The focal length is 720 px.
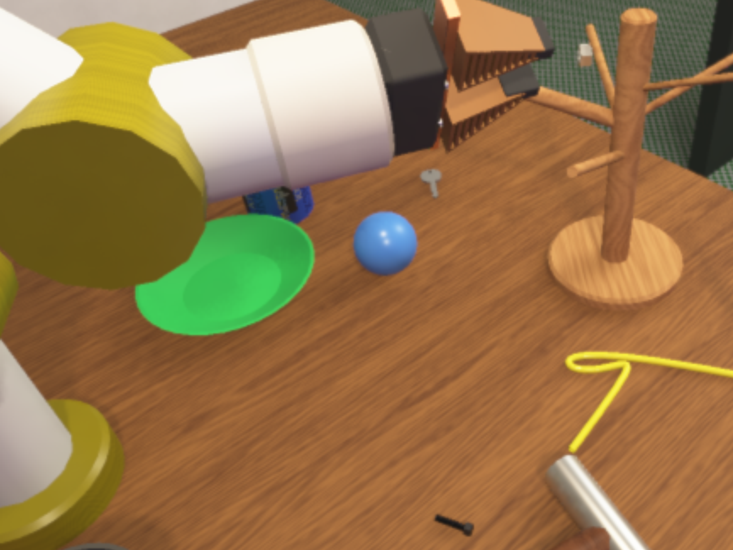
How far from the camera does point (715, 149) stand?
191.6 cm

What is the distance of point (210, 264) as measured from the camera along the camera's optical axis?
697 mm

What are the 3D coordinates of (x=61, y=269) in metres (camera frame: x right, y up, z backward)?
(-0.129, 0.003, -0.326)

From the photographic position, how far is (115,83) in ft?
1.011

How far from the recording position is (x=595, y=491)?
439 millimetres

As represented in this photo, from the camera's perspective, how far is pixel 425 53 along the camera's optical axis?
0.318m

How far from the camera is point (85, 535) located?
51.2cm

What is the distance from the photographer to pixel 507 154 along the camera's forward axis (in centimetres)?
76.7

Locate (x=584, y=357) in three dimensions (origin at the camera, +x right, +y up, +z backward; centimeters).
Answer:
(17.1, -6.5, -54.4)

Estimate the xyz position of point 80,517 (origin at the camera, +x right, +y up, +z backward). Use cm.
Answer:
(-18.5, -15.8, -50.3)

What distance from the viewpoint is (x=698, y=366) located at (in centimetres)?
51.7

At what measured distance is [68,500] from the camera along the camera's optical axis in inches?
19.46
